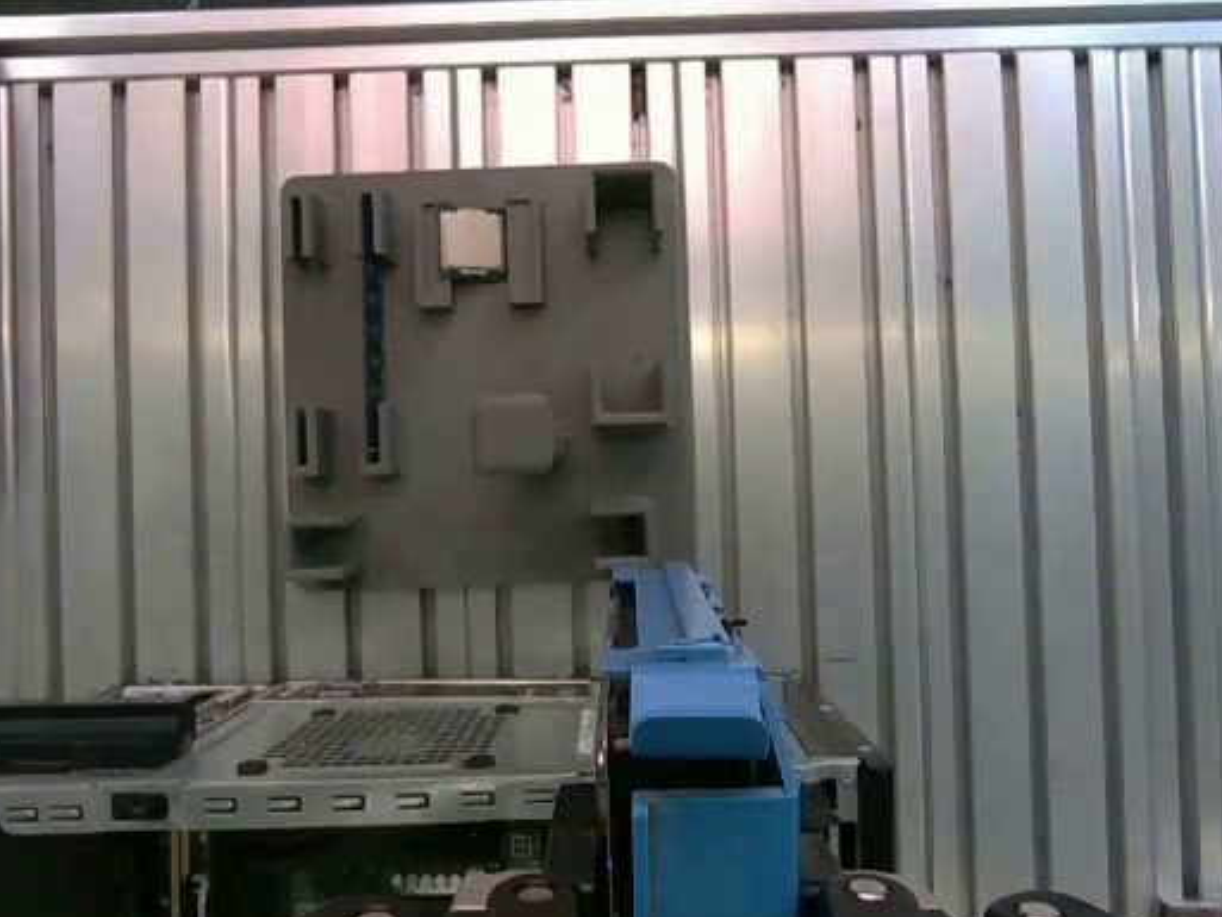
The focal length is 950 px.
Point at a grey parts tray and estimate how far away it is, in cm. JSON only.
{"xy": [489, 408], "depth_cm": 35.4}
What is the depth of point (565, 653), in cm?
49.7
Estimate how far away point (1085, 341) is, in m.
0.50
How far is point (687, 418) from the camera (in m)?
0.50
